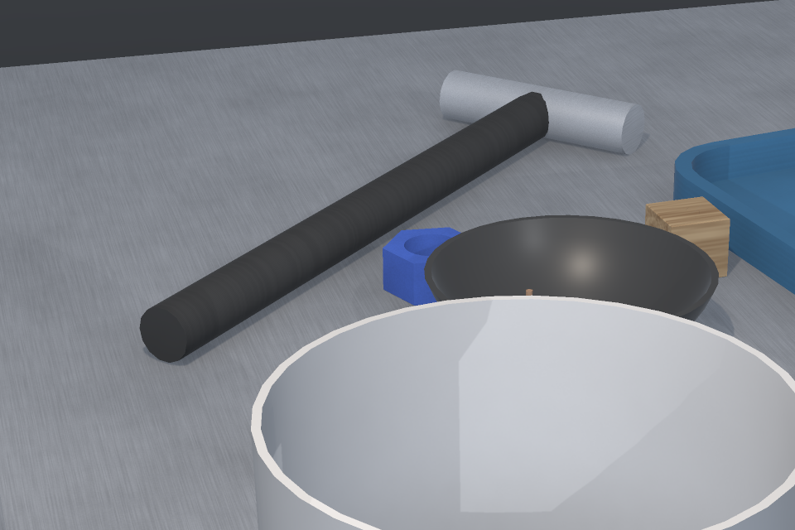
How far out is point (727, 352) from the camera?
2.259ft

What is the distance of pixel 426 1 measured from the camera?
11.742 feet

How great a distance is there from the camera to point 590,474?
738mm

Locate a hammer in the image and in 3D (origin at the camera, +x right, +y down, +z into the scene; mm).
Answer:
[390,201], at (-3, -30, 1001)

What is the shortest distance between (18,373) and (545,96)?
1.182 ft

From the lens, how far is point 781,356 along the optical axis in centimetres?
89.1

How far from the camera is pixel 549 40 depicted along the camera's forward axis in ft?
4.24

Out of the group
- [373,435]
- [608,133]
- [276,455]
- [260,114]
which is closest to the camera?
[276,455]

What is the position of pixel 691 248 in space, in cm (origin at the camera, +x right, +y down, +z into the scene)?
(12.5, -0.7, 90.7)

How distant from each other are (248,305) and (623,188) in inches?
9.53

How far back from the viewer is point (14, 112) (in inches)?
46.57

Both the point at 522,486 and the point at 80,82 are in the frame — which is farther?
the point at 80,82

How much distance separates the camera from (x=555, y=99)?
1118 millimetres

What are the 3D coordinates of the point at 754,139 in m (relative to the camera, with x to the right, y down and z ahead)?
(0.180, -0.063, 1.069)

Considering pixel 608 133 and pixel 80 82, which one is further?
pixel 80 82

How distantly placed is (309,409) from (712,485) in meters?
0.14

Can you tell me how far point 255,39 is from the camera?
133.68 inches

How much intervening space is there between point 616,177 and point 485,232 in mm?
171
